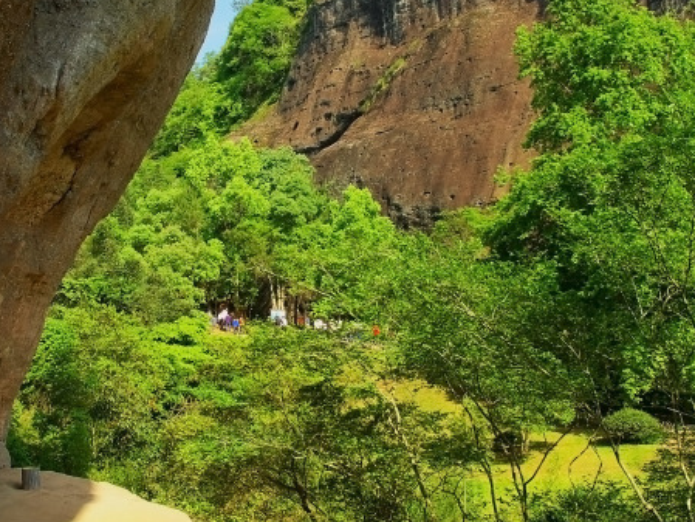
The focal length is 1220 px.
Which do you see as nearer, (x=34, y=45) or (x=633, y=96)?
(x=34, y=45)

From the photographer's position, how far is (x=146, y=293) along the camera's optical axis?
72.3ft

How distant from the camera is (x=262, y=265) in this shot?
29.6 m

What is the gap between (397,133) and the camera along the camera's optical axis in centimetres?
4538

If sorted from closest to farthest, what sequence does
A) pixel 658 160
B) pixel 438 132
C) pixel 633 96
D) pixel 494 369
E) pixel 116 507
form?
pixel 494 369 < pixel 116 507 < pixel 658 160 < pixel 633 96 < pixel 438 132

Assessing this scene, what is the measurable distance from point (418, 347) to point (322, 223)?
2161cm

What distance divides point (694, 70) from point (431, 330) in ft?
56.6

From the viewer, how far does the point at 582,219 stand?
1728 centimetres

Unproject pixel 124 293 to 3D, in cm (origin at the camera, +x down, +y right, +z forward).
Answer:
(60, -411, 2231)

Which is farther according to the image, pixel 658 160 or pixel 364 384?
pixel 658 160

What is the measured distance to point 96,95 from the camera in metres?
8.72

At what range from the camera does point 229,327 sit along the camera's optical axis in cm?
2529

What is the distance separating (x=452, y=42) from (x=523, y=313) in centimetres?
3579

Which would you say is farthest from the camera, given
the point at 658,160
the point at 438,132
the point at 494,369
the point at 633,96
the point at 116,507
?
the point at 438,132

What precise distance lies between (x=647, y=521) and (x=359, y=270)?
354cm

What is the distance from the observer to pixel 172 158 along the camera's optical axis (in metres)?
35.2

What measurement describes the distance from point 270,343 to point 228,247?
18.9 m

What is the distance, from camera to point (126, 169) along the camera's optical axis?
10206mm

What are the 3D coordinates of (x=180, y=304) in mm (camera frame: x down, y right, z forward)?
(790, -3070, 22273)

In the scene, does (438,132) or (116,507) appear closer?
(116,507)

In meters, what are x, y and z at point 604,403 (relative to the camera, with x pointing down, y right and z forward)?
(1.34, 2.43, 11.84)

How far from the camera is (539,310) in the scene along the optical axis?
35.2 feet

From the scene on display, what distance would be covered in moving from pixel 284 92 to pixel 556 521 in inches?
1789
